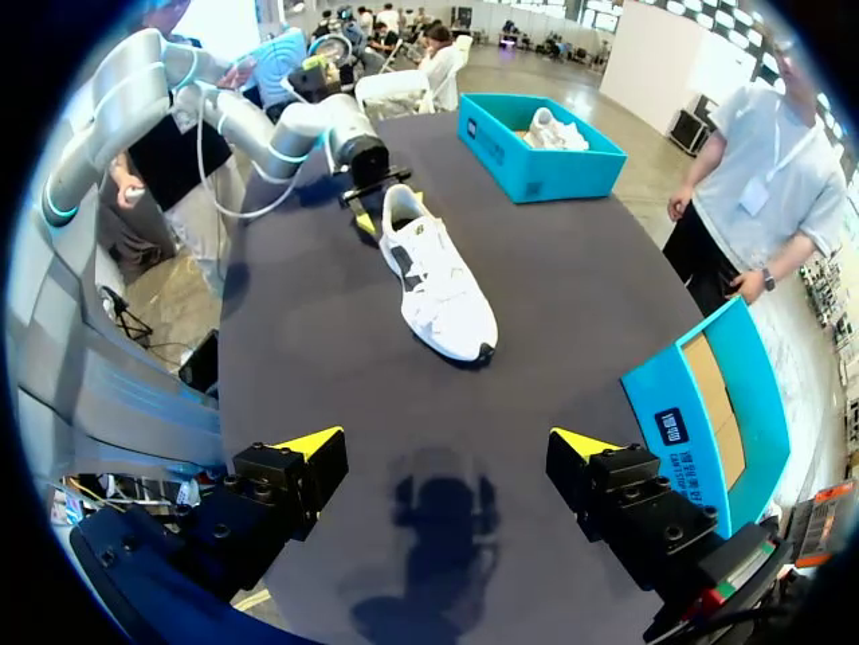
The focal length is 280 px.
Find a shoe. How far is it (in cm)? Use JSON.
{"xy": [446, 308], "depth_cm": 36.0}
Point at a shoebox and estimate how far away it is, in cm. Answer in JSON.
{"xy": [529, 174], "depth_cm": 48.4}
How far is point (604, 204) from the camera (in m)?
0.585
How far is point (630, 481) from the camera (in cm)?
6.6
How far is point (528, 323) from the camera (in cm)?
43.2
